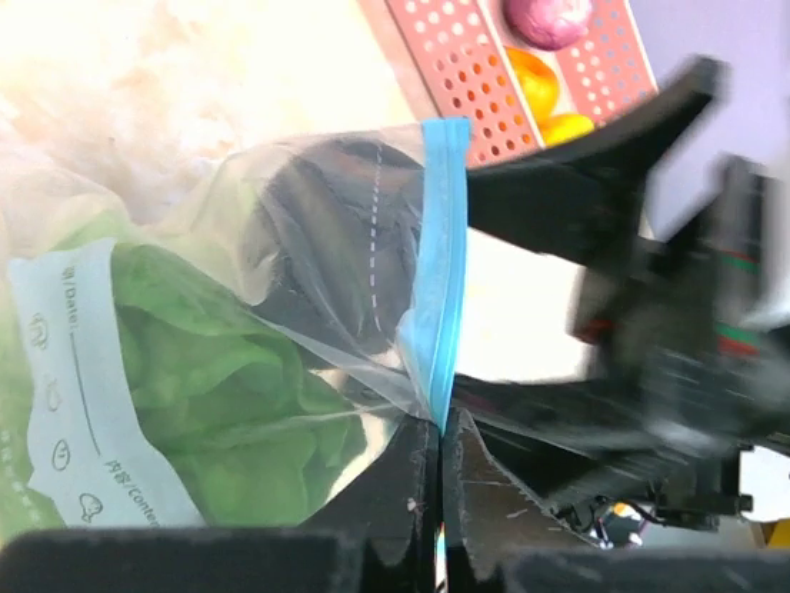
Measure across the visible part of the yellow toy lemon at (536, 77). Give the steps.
Actual span ≈ 5.6 cm
Endpoints: (526, 52), (551, 113)
Span in the image = √((551 - 526)² + (113 - 52)²) = 66 px
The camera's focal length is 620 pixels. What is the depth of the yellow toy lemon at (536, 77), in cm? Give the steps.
Depth = focal length · actual span / span in the image = 620 · 5.6 / 66 = 52.6 cm
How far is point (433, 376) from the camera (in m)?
0.132
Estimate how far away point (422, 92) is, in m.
0.483
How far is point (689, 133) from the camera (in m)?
0.220
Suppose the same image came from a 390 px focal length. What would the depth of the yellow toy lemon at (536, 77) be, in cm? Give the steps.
Depth = focal length · actual span / span in the image = 390 · 5.6 / 66 = 33.1 cm
